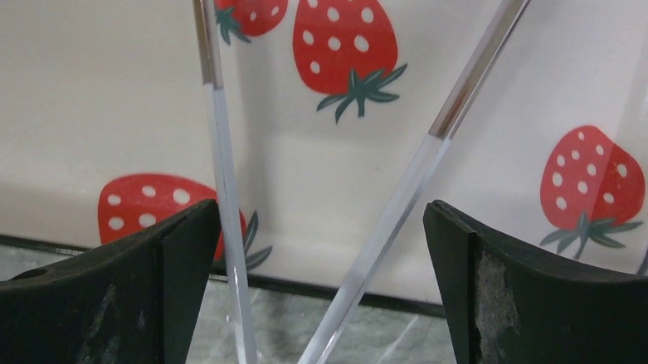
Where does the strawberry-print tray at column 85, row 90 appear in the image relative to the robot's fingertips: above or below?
The strawberry-print tray at column 85, row 90 appears above the robot's fingertips in the image.
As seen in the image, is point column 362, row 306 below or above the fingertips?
Point column 362, row 306 appears below the fingertips in the image.
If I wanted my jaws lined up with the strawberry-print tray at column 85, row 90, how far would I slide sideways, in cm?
10.5cm left or so.
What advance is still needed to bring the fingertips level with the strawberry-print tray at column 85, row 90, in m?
The strawberry-print tray at column 85, row 90: 0.044m.
